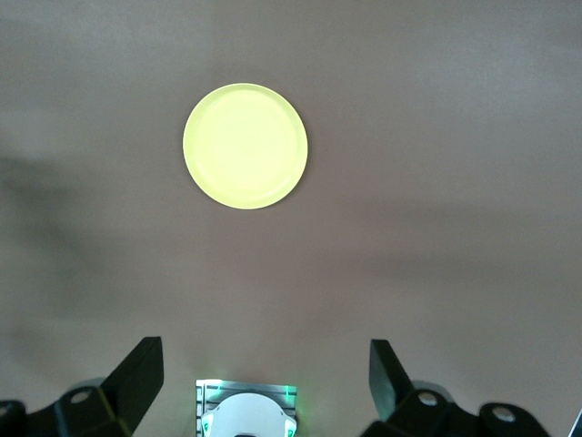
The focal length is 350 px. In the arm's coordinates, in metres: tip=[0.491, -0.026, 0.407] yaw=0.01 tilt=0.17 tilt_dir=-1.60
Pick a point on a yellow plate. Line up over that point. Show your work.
Yellow plate: at (245, 138)
Spot straight below the gripper: (284, 185)
Error right in the image: about -0.057 m
Error up in the image: about 0.071 m
Image right, in the arm's axes = (cos(yaw), sin(yaw)) = (cos(0.01), sin(0.01)) = (1.000, 0.010)
Image up, in the arm's axes = (-sin(yaw), cos(yaw)) = (-0.010, 1.000)
Move = error right * image right + error up * image up = -0.057 * (1.000, 0.010) + 0.071 * (-0.010, 1.000) = (-0.058, 0.070) m
Target = tip + move = (0.491, -0.026) + (-0.058, 0.070) = (0.433, 0.044) m
Distance to move = sqrt((-0.058)^2 + 0.070^2) = 0.091 m
Lined up already (within 0.02 m)? 0.091 >= 0.02, so no
